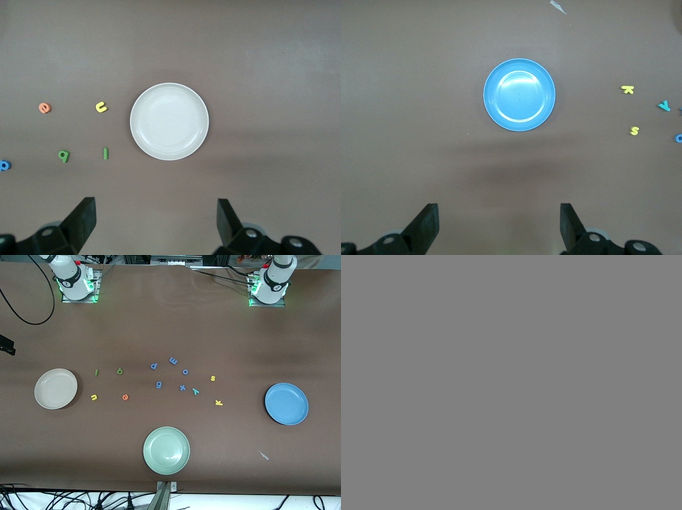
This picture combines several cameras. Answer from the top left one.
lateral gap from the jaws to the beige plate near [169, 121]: right by 9 millimeters
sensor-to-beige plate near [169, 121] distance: 538 millimeters
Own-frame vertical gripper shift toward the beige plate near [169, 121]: up
